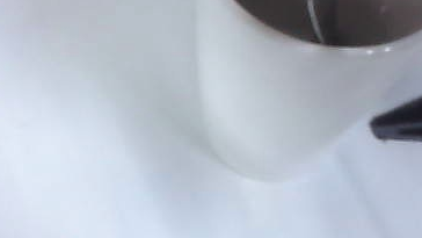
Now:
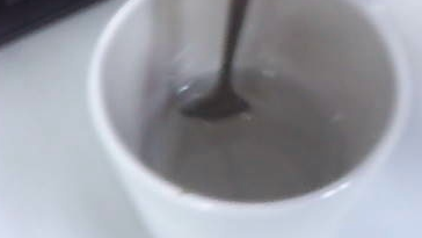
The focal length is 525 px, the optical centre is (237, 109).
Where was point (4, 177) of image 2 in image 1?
[64, 44]
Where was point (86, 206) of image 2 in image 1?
[138, 80]
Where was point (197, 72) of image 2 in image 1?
out of view
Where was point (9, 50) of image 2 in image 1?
out of view
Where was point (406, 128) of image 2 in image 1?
out of view
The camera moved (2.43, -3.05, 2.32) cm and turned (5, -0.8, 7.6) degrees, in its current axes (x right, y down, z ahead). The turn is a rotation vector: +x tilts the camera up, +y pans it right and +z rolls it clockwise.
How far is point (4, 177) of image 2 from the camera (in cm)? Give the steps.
In image 1: (64, 44)
Lens distortion: small
With the camera's turn undone = (64, 44) rotated by (-5, 0.8, -7.6) degrees = (69, 113)
Shift in x = 69 - 4 = 65 px
Pixels from centre = 69 - 237 = -168 px
Depth = (focal length × move right - pixels from centre × move ahead) / shift = (525 × 2.43 - (-168) × 2.32) / 65 = (1275.75 - (-389.76)) / 65 = 1665.51 / 65 = 25.6 cm
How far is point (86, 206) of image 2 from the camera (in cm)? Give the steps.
In image 1: (138, 80)
Lens distortion: small
With the camera's turn undone = (138, 80) rotated by (-5, 0.8, -7.6) degrees = (146, 139)
Shift in y = 139 - 206 = -67 px
Pixels from centre = 139 - 109 = 30 px
Depth = (focal length × move down - pixels from centre × move ahead) / shift = (525 × (-3.05) - 30 × 2.32) / (-67) = (-1601.25 - 69.6) / (-67) = -1670.85 / (-67) = 24.9 cm
